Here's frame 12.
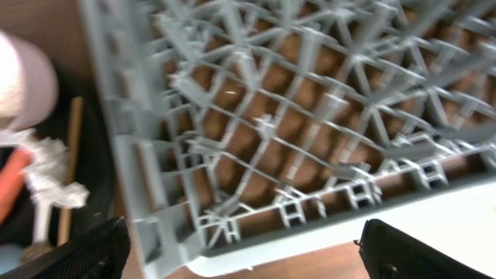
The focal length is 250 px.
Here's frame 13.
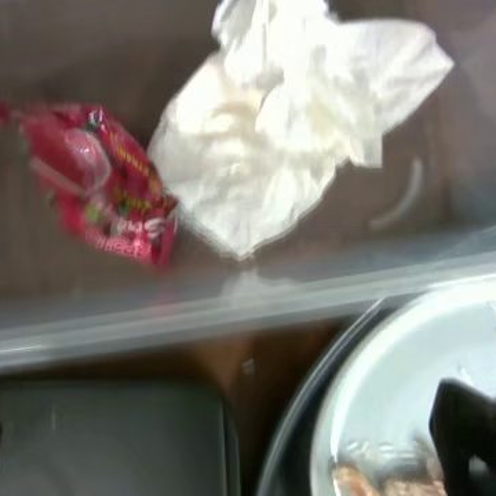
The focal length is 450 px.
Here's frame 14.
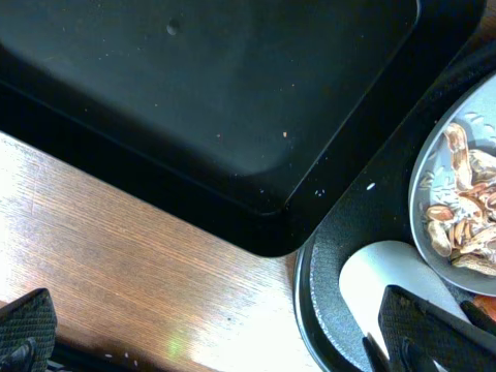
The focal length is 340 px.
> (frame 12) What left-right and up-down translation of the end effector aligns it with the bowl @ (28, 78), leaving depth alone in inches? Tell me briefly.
8.9 inches left and 0.9 inches up.
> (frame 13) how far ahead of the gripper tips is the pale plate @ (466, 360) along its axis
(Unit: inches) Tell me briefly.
Something like 3.9 inches.
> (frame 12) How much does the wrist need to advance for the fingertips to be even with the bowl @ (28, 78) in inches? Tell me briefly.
7.3 inches along the approach axis.
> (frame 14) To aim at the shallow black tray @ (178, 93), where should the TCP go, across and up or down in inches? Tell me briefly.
1.0 inches left and 1.2 inches up in the gripper frame.
